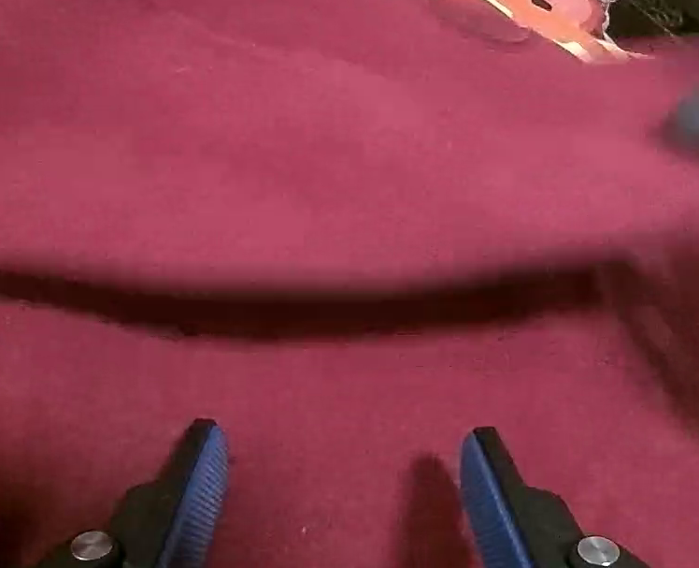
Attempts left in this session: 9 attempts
**How far apart are point (293, 527) and the point at (255, 141) in real space, point to point?**
Around 101 mm.

**Camera-to-point (121, 93) range?**
Around 141 mm.

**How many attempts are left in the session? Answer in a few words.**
9 attempts

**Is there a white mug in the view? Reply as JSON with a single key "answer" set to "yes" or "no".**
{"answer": "no"}

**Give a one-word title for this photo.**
Gripper

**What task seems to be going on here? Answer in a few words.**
Possibly handling cloth

